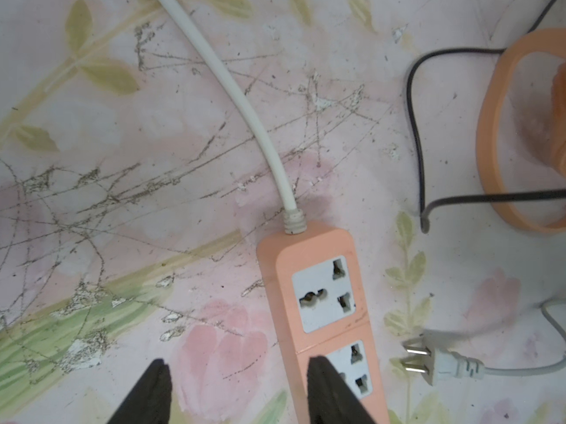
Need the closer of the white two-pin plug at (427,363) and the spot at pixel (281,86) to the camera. the spot at pixel (281,86)
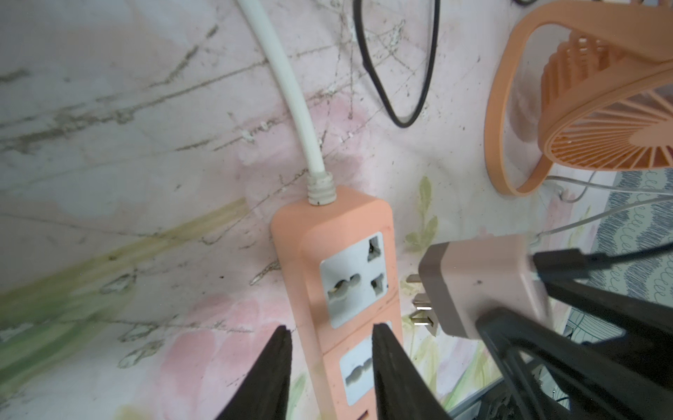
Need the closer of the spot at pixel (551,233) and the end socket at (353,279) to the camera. the end socket at (353,279)
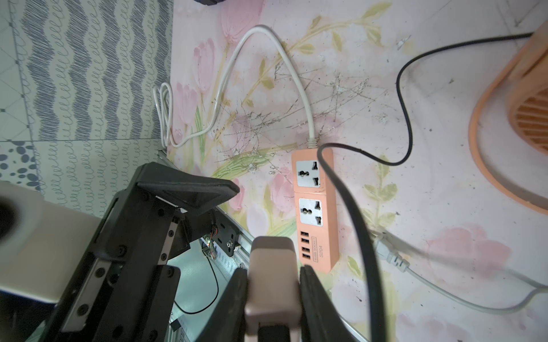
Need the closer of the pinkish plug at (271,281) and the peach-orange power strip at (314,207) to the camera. the pinkish plug
